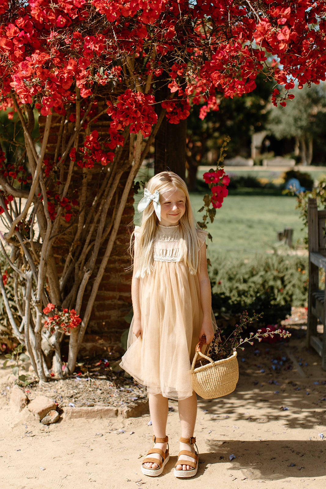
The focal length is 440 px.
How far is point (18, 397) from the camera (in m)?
3.037
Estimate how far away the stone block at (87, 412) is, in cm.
298.4
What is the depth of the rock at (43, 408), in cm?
295.1
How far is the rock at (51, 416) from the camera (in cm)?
292.6
